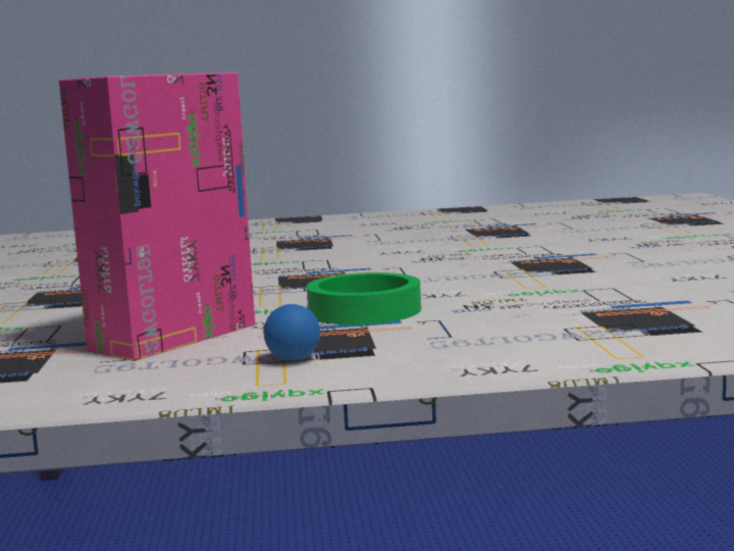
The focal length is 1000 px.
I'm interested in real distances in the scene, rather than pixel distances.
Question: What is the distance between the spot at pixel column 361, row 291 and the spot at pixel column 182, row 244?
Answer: 191 mm

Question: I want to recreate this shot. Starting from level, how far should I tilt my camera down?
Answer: 11 deg

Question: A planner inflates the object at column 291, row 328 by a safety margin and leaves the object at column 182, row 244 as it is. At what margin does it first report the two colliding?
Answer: 80 mm

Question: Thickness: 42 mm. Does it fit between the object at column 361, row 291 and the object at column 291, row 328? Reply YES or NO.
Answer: YES

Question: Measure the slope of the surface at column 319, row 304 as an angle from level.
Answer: 90 deg

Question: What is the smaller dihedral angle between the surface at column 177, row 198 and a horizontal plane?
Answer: 90 deg

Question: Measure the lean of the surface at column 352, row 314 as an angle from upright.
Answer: 0 deg

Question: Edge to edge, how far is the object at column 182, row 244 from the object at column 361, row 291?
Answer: 47 mm

